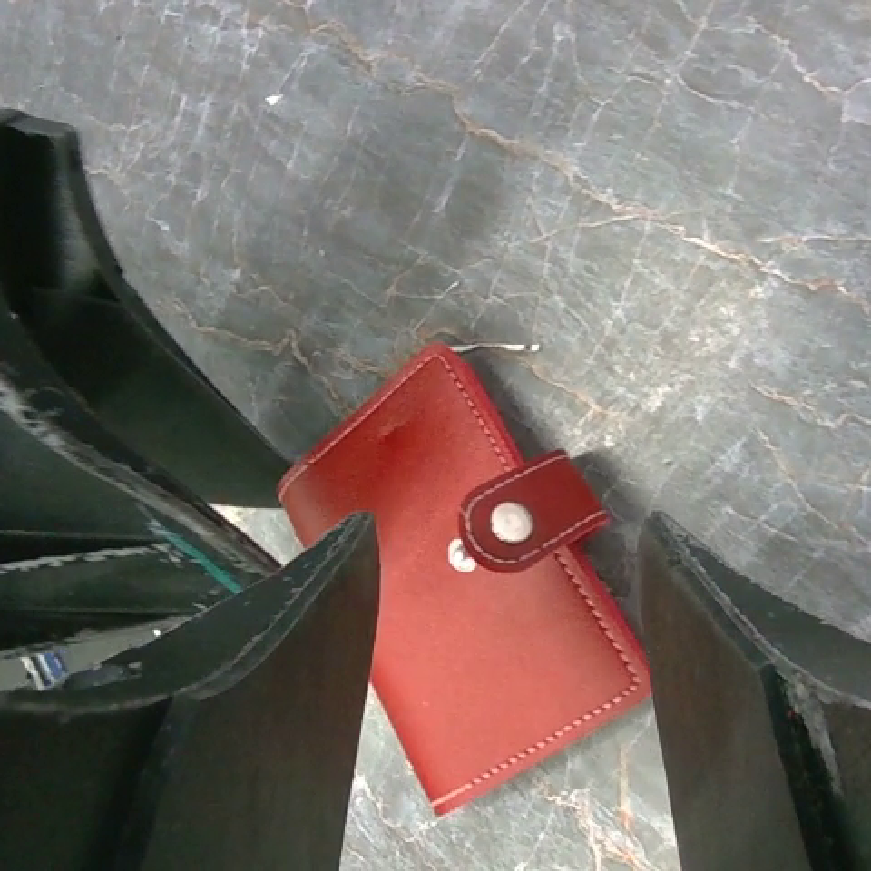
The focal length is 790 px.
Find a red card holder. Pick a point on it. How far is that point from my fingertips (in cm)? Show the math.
Where the fingertips would meet: pixel (506, 526), depth ≈ 15.0 cm
Red card holder: pixel (510, 663), depth ≈ 19.7 cm
Forward = object depth - fingertip depth = 19.7 - 15.0 = 4.7 cm
Right of the fingertips ≈ 0.1 cm
Down from the fingertips ≈ 4.0 cm
Straight-line distance = sqrt(forward^2 + right^2 + down^2) = sqrt(4.7^2 + 0.1^2 + 4.0^2) = 6.2 cm
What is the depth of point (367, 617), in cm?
13.4
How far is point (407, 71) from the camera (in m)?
0.232
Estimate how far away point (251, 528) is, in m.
0.263
